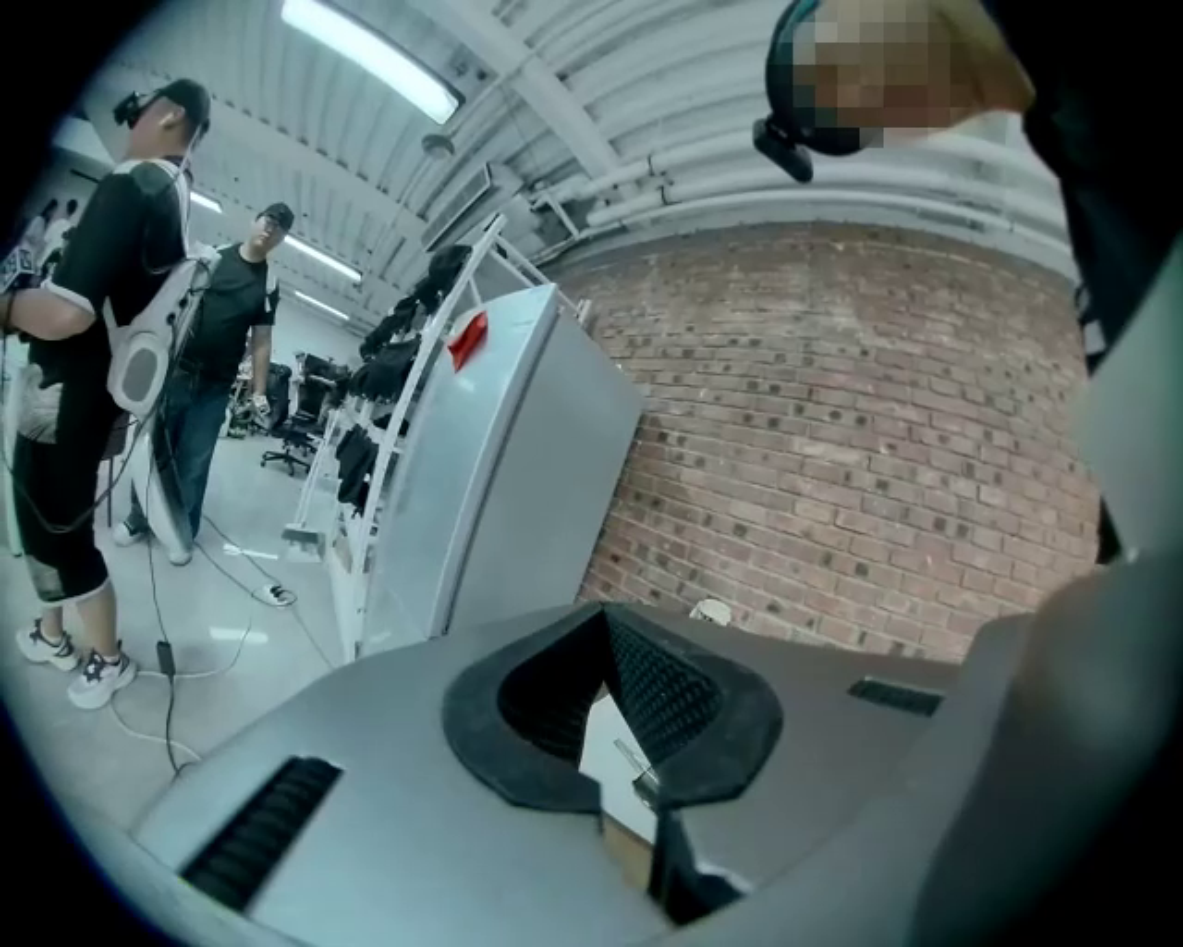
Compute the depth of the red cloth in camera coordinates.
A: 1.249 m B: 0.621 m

B: 0.621 m

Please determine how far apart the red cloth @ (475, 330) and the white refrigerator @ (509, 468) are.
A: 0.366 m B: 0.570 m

A: 0.366 m

